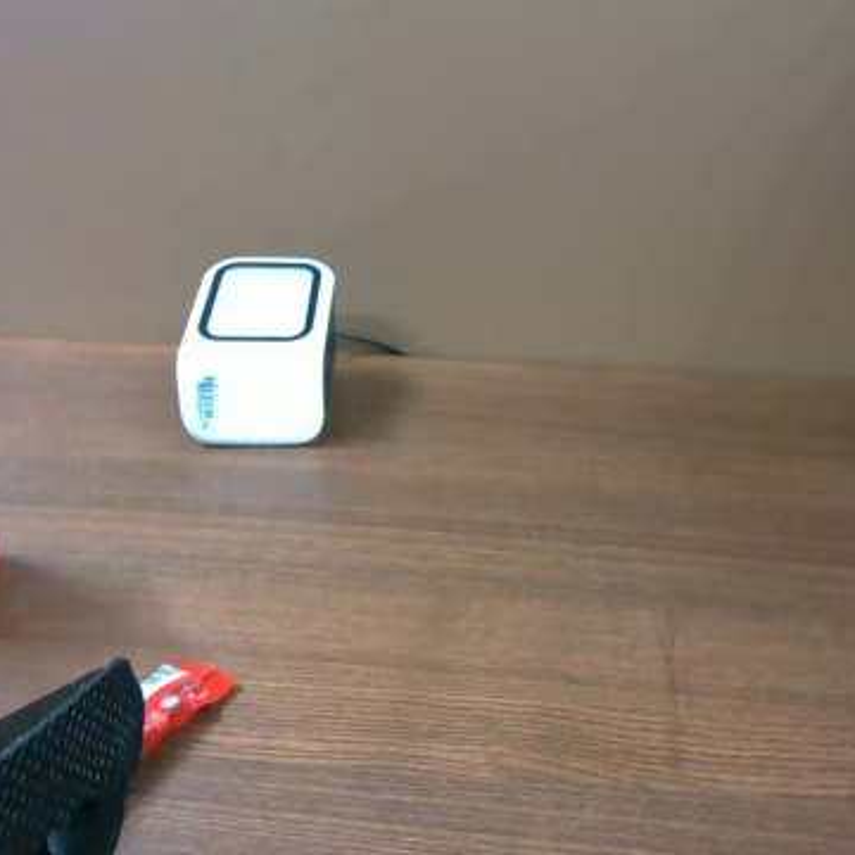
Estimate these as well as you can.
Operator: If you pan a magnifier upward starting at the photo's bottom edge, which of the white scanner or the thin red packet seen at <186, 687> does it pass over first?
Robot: the thin red packet
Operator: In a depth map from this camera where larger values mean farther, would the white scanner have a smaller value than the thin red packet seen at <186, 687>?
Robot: no
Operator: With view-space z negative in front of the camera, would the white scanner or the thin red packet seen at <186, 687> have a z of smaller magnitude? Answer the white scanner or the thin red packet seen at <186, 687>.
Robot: the thin red packet
